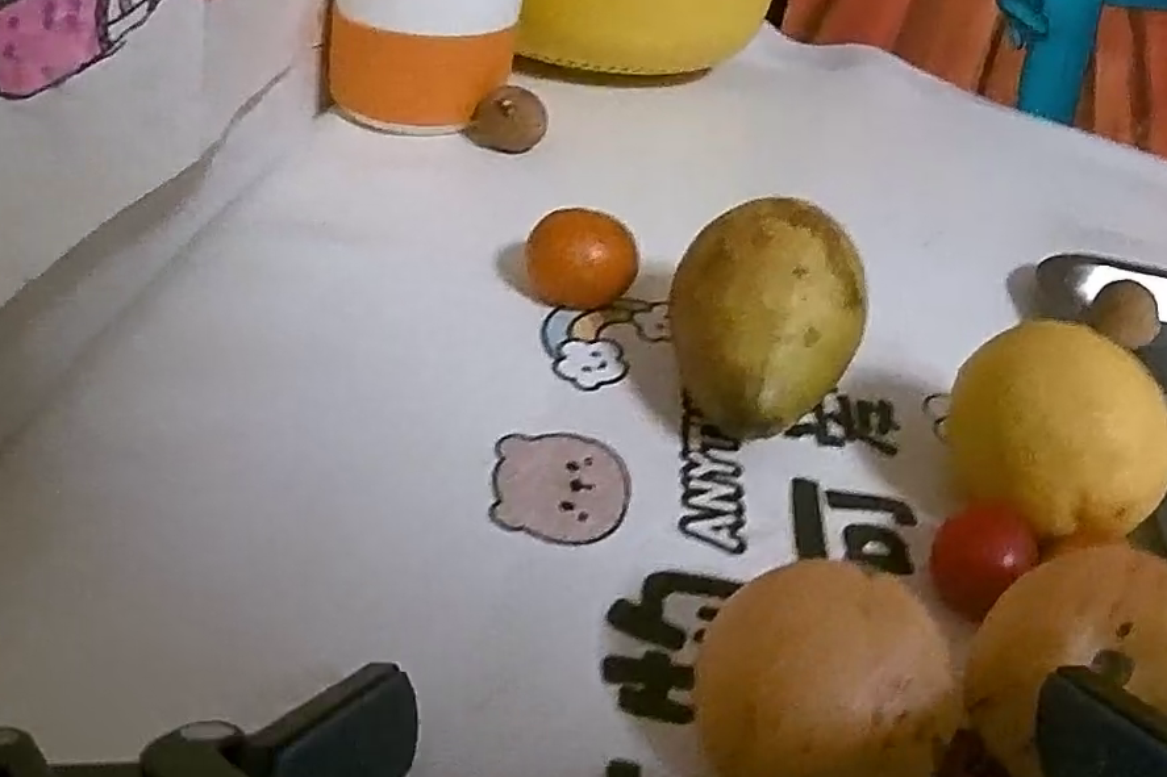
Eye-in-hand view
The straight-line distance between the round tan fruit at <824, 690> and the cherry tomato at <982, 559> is 8cm.
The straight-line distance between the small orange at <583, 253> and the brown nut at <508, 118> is 12cm.
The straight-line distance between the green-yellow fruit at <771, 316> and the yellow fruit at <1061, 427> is 7cm.
